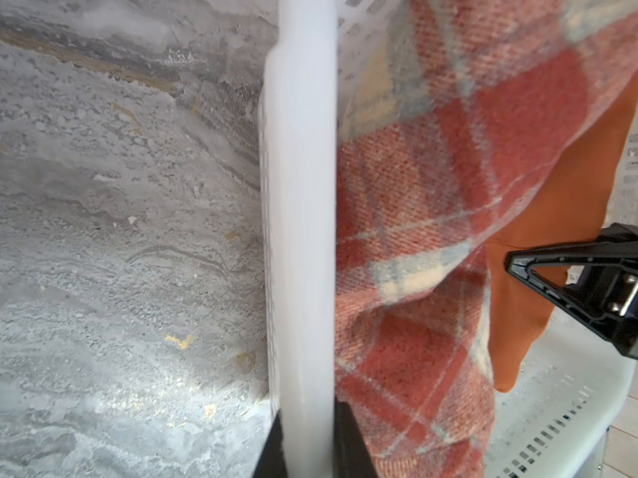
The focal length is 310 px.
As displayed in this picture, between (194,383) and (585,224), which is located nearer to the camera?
(194,383)

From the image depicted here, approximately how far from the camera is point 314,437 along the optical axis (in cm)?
7.3

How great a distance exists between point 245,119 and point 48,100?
8.6 centimetres

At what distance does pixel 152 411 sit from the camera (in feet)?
0.538

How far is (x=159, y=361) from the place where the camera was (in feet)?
0.534

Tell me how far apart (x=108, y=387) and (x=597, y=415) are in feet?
1.308

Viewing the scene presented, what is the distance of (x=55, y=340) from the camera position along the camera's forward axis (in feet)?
0.454

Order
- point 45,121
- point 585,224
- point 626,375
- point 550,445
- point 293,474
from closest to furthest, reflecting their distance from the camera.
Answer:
1. point 293,474
2. point 45,121
3. point 585,224
4. point 550,445
5. point 626,375

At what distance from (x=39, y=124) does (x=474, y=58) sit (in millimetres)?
164

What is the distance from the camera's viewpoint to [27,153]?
0.414ft

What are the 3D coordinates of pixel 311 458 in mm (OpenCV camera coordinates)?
(-2, 49, 73)

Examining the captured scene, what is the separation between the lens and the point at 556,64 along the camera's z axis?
0.241ft

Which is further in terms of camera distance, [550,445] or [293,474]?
[550,445]

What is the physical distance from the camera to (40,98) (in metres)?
0.127

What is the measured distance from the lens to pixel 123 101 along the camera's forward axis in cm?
14.2

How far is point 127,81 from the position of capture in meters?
0.142

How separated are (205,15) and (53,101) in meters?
0.081

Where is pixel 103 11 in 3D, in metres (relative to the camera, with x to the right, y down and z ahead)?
(-0.095, -0.094, 0.134)

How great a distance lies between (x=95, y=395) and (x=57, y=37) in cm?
15.4

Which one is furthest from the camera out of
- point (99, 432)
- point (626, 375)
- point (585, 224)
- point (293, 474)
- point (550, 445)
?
point (626, 375)

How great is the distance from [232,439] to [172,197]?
0.473 feet

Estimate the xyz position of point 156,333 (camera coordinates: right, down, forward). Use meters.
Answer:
(-0.086, 0.047, 0.161)

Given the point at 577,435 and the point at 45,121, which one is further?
the point at 577,435
